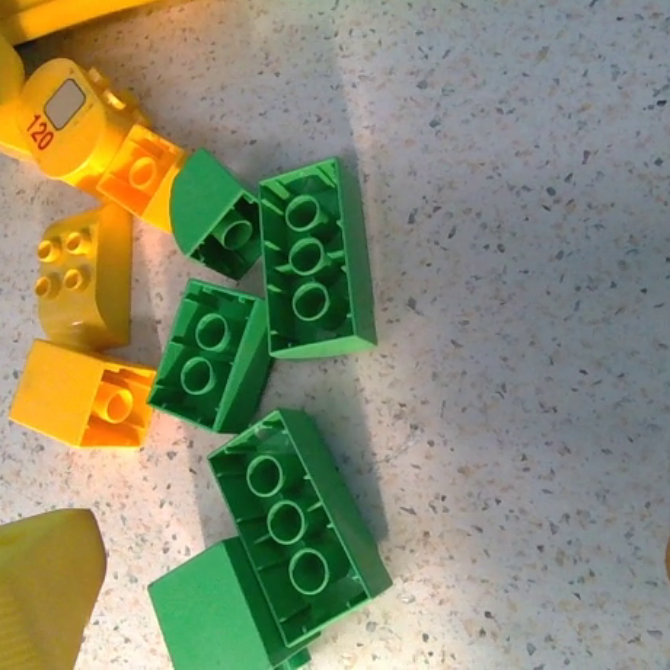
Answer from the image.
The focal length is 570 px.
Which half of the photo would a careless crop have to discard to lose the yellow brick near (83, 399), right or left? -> left
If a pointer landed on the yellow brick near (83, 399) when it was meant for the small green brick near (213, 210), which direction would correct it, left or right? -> right
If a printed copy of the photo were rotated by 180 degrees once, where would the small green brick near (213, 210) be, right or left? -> right
